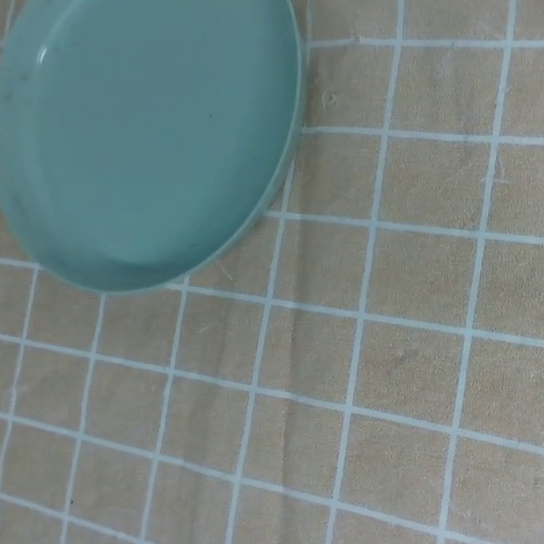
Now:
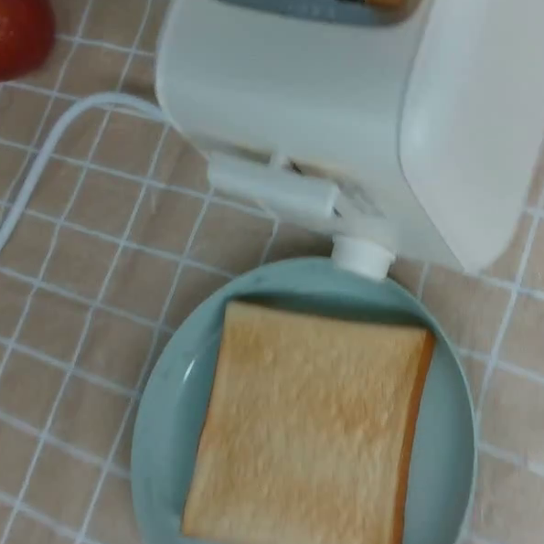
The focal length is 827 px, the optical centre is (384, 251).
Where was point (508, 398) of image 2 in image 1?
out of view
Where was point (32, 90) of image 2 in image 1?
out of view
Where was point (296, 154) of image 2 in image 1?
out of view
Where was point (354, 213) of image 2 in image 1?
out of view
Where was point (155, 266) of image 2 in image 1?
out of view
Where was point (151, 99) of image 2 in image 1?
out of view
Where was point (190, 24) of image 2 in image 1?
out of view
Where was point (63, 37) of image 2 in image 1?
out of view
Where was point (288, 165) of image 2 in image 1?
out of view
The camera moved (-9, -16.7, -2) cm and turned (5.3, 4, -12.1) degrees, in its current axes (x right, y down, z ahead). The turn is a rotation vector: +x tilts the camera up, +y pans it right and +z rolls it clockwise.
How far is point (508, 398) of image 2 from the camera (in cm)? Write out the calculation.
Same point in image 1: out of view, so can't triangulate
Estimated depth ~ 42.2 cm
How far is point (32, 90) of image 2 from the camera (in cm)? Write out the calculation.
Same point in image 1: out of view, so can't triangulate
Estimated depth ~ 58.7 cm
